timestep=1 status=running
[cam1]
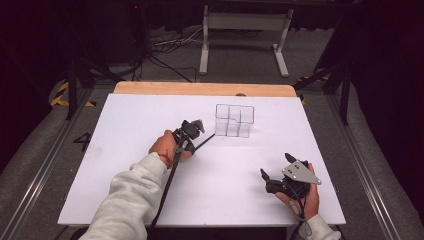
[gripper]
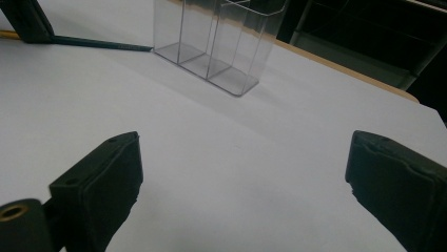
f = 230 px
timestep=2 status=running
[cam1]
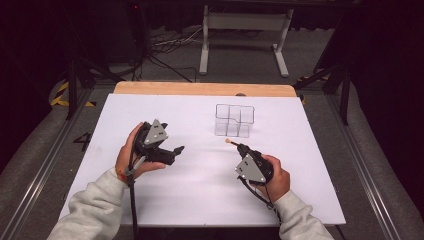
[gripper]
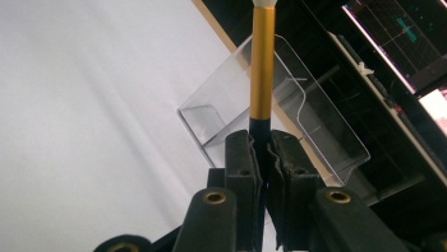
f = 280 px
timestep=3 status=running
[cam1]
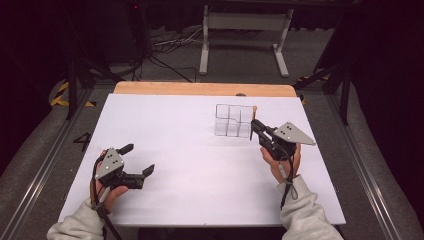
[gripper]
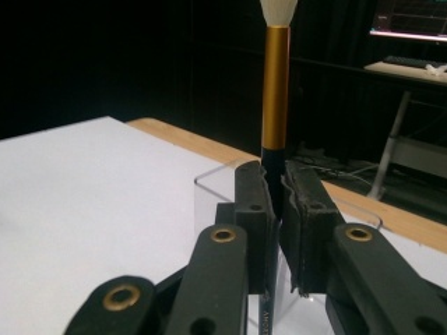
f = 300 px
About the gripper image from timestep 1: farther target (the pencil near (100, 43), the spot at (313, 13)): the spot at (313, 13)
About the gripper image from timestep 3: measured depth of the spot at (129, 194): 40 centimeters
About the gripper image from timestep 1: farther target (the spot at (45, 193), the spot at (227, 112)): the spot at (227, 112)
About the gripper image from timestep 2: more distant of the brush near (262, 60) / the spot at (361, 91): the spot at (361, 91)
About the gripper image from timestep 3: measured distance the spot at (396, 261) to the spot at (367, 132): 206 centimeters
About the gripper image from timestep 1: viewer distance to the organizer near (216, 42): 23 centimeters
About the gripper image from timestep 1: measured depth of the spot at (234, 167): 17 centimeters
